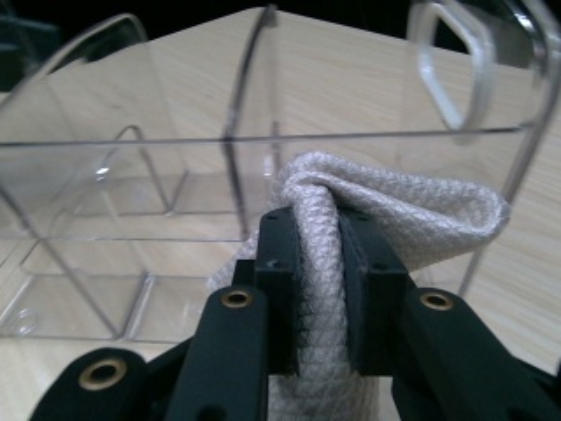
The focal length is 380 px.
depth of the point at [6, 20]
22.7 cm
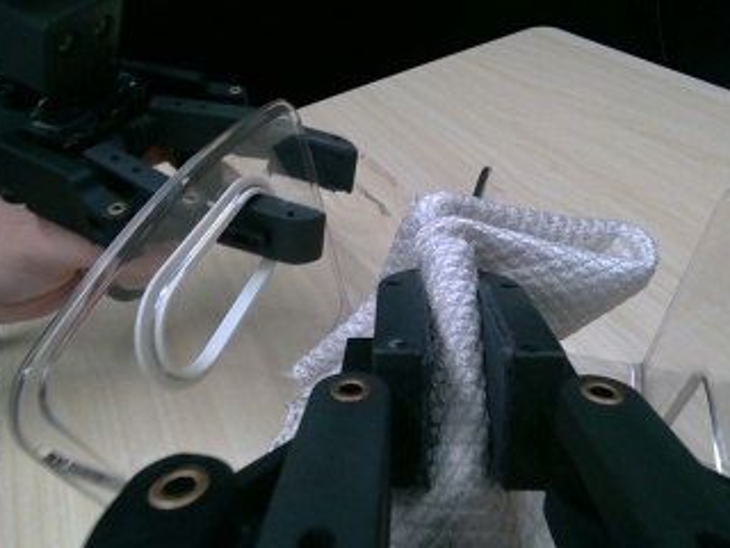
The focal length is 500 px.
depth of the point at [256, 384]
27.2 cm
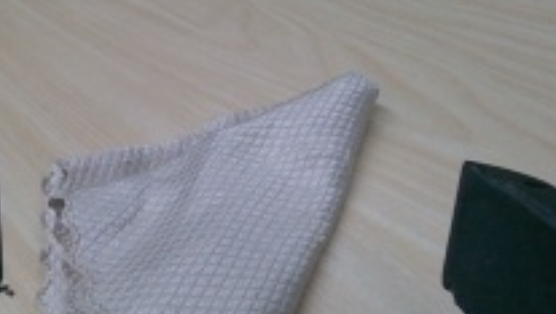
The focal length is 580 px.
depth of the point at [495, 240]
9.4 cm
